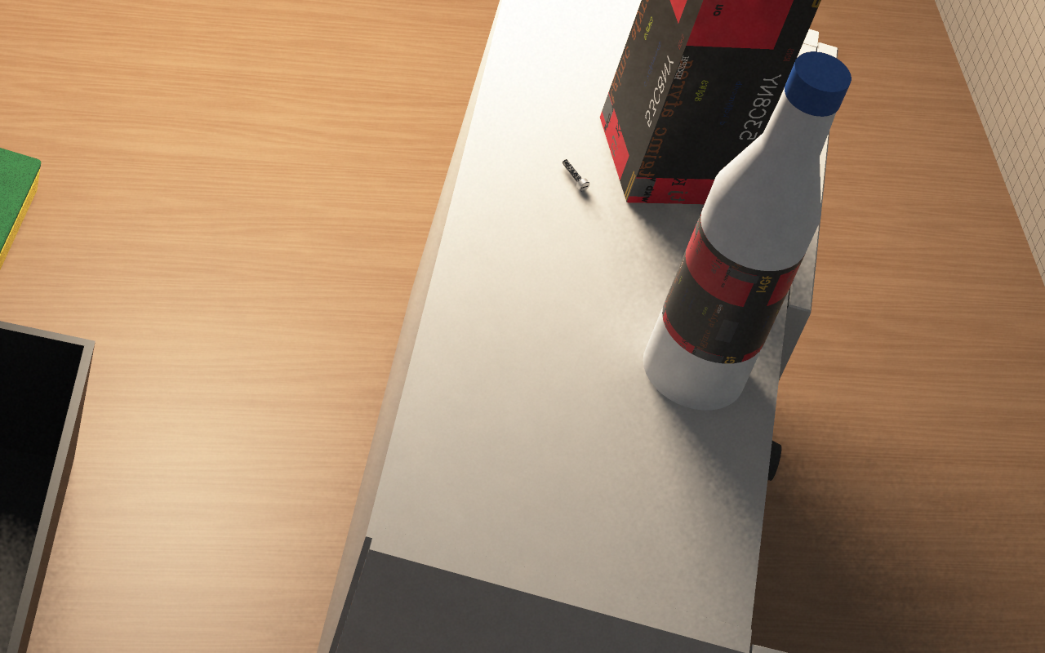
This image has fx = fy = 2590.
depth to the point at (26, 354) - 1.66 metres
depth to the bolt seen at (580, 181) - 1.55 metres
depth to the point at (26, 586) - 1.52 metres
